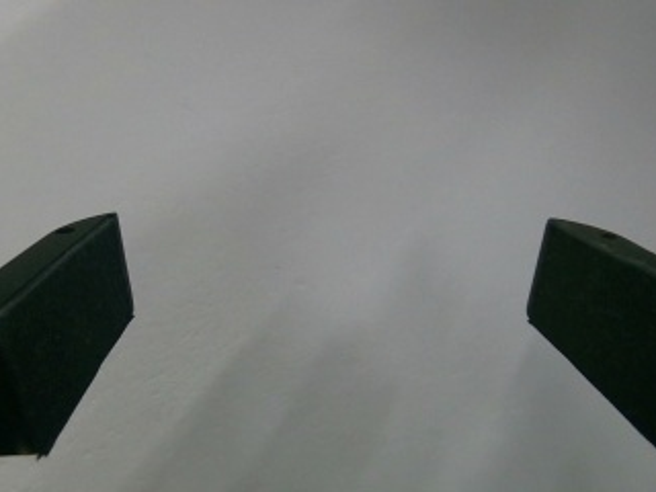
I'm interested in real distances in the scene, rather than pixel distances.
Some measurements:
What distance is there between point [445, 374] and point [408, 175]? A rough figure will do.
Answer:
About 7 centimeters
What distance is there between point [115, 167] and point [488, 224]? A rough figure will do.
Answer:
About 15 centimeters
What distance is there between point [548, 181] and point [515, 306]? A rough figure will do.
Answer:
About 5 centimeters
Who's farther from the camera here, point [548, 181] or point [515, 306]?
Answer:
Point [548, 181]
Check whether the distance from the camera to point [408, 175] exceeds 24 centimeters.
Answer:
Nope
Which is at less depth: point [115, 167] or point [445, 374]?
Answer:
Point [445, 374]
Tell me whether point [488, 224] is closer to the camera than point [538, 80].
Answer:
Yep
